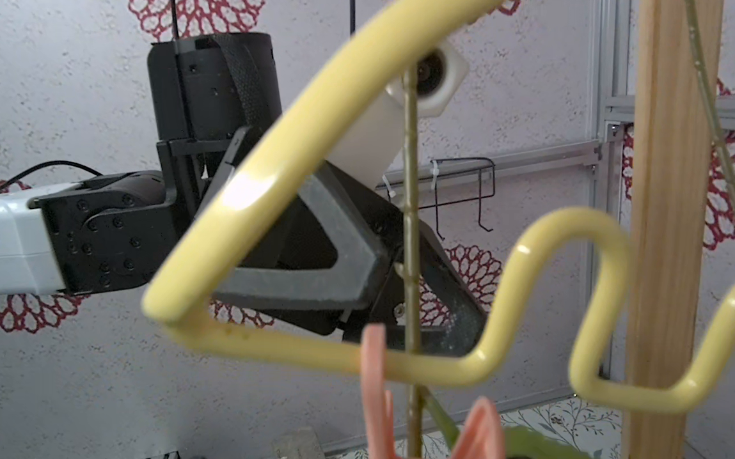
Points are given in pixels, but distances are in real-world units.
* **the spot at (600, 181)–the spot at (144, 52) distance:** 26 inches
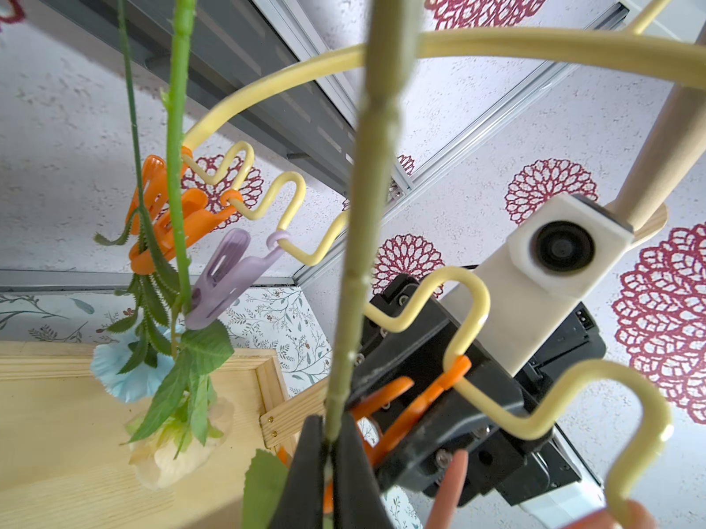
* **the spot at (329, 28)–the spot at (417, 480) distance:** 15 inches
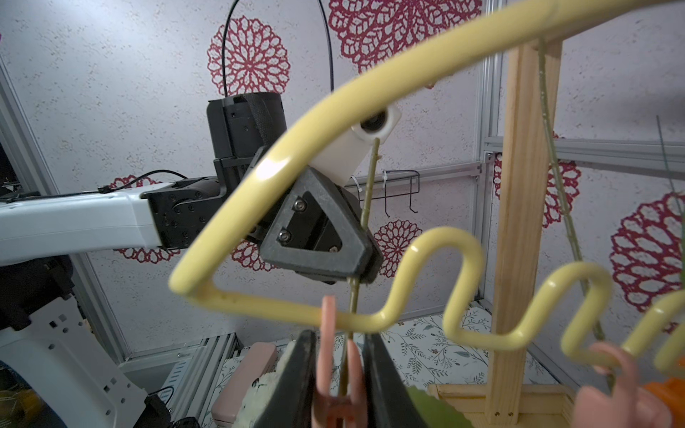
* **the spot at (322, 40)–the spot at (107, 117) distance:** 19 inches
